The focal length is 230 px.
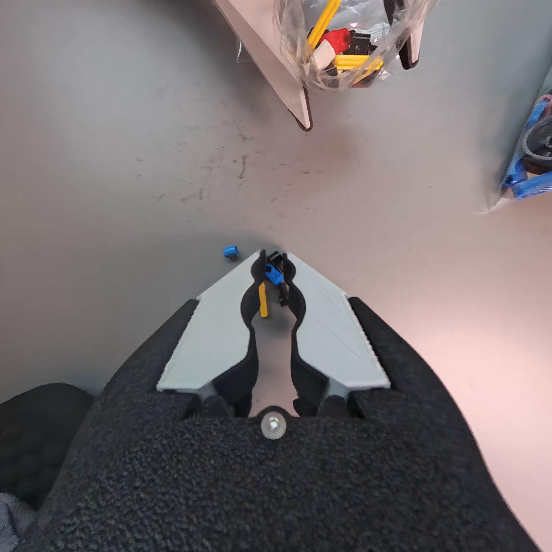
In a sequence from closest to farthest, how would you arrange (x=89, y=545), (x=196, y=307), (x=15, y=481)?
(x=89, y=545), (x=196, y=307), (x=15, y=481)

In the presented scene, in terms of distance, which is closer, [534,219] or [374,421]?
[374,421]

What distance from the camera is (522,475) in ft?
0.499

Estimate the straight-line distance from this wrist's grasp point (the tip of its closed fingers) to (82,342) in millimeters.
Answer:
151

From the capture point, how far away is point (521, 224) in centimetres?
14.8

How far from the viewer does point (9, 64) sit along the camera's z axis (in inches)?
6.38

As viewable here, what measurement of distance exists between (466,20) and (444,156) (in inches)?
3.37

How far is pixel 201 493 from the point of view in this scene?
4.2 cm

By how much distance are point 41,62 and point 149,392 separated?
24.3 cm

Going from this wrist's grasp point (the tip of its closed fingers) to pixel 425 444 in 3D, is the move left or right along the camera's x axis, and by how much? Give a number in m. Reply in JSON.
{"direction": "right", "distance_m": 0.034}

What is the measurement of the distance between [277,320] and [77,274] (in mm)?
145

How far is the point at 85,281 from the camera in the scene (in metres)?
0.164

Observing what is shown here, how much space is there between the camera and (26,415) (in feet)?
0.474

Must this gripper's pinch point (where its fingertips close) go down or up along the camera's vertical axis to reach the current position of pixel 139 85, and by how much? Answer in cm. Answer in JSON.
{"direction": "up", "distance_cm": 11.6}

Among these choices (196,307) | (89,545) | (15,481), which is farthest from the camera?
(15,481)

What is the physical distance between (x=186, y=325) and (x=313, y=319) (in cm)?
4.6

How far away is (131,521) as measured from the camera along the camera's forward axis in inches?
1.54

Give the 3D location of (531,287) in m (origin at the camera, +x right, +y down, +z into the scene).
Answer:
(0.164, 0.008, 0.149)

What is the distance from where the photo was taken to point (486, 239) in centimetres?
15.0

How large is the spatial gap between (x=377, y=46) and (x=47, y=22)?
0.734 feet

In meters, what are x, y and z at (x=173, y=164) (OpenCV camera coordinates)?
(-0.070, -0.076, 0.159)

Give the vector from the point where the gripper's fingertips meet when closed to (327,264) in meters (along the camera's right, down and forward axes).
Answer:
(0.035, 0.007, 0.003)

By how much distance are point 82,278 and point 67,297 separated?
18 mm

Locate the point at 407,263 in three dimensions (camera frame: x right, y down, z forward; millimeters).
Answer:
(87, -8, 153)

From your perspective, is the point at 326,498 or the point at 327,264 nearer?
the point at 326,498

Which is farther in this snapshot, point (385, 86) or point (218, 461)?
point (385, 86)

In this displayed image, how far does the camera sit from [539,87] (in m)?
0.146
